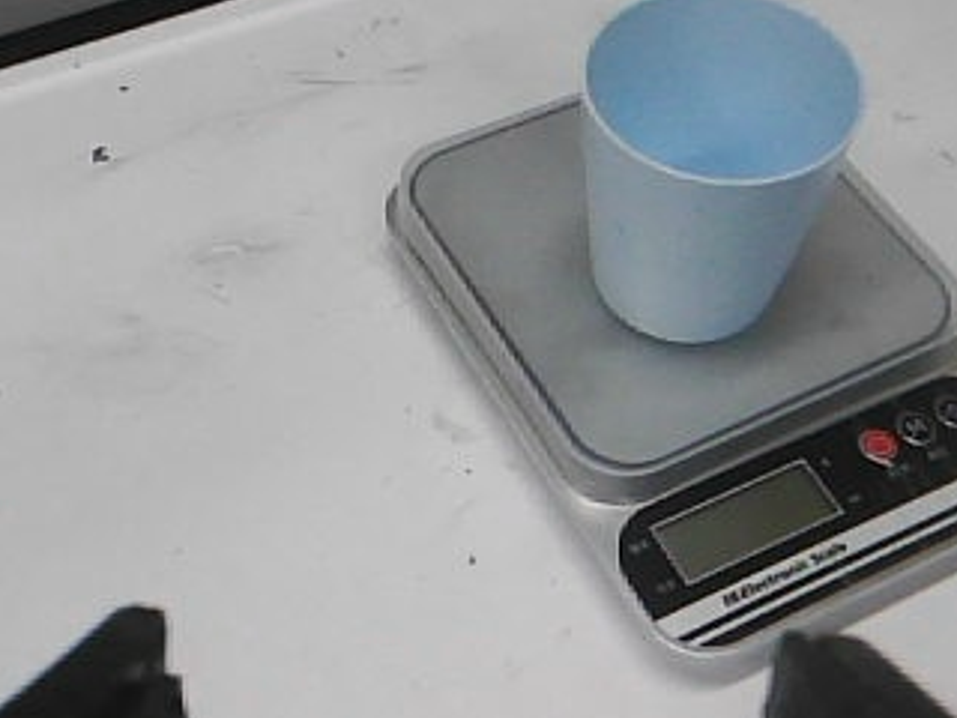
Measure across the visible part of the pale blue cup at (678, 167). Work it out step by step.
Actual size: about 6.8 cm
Edge pixels: (584, 167), (838, 167)
Apparent size = 838 - 584 = 254 px
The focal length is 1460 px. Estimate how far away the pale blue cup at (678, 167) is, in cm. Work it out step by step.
Depth = focal length * actual size / apparent size = 1460 * 6.8 / 254 = 39.1 cm
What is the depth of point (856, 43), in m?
0.588
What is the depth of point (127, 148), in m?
0.539
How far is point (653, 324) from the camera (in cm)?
43.5
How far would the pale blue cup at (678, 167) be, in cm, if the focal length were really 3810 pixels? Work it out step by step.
Depth = focal length * actual size / apparent size = 3810 * 6.8 / 254 = 102.0 cm
